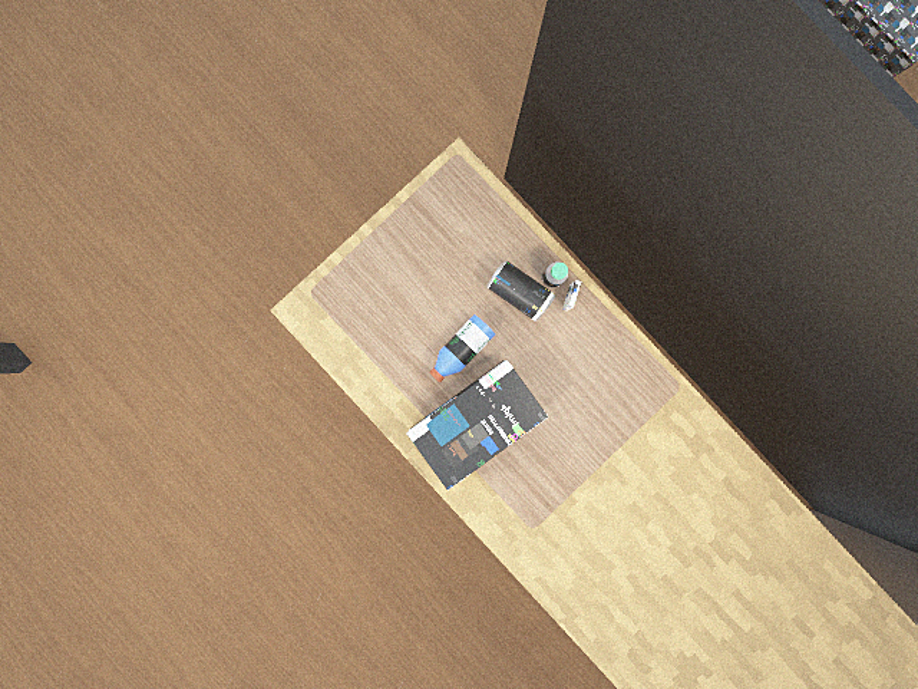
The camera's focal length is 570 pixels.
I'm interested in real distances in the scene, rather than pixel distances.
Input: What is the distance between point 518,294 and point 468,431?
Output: 28 centimetres
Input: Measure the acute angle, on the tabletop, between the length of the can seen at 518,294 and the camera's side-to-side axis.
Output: 35°
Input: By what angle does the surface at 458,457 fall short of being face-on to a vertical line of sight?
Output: 0°
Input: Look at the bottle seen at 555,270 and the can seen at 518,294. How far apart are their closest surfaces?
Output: 1 centimetre
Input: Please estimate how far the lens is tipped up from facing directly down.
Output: 2°
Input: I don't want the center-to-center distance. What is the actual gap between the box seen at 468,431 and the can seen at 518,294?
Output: 10 centimetres
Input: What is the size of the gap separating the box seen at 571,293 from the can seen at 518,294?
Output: 3 centimetres
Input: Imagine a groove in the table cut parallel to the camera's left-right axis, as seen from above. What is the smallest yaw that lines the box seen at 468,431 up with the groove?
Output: 36°
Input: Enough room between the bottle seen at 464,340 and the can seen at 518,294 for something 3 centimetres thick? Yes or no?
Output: yes
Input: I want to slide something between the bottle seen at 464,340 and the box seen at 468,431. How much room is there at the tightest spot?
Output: 3 centimetres
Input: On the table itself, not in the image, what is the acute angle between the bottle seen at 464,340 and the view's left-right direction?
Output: 47°
